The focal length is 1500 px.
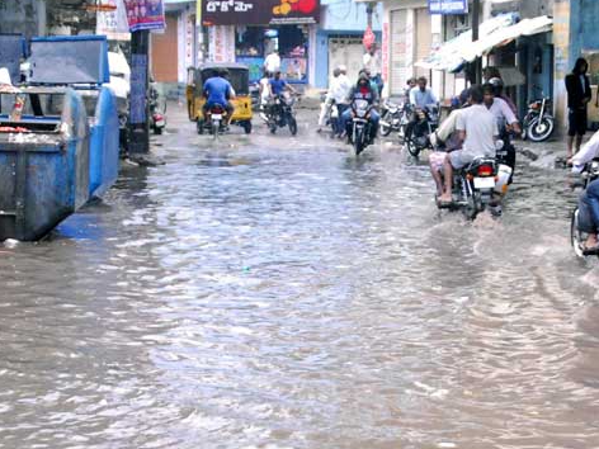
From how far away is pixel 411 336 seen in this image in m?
9.09

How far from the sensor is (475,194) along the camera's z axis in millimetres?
15624

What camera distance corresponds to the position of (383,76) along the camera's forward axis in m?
54.0

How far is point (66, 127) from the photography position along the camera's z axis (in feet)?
45.5

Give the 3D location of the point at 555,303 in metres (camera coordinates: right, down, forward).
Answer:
(1.79, 0.55, 10.38)

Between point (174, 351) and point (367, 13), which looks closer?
point (174, 351)

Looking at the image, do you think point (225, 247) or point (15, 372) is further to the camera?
point (225, 247)

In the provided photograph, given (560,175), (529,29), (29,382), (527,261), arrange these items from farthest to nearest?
(529,29)
(560,175)
(527,261)
(29,382)

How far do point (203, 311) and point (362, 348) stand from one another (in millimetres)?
1788

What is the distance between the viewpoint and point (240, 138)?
115 ft

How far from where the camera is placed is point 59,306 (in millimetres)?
10322

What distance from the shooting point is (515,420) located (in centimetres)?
680

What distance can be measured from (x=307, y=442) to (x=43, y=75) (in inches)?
621

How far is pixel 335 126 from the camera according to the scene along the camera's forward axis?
34555mm

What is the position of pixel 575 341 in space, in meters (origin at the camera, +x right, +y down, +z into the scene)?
(1.64, 0.70, 8.84)

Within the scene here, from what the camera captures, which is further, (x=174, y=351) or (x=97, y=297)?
(x=97, y=297)

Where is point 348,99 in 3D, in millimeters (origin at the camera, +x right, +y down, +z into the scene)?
(1111, -2831, 34116)

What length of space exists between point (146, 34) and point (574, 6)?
9948 mm

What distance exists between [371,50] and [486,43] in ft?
68.0

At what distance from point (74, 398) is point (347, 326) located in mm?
2548

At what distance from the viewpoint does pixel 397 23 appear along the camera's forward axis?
53.3m

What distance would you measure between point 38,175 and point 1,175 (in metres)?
0.32

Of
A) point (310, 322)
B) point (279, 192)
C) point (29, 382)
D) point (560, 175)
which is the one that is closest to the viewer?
point (29, 382)
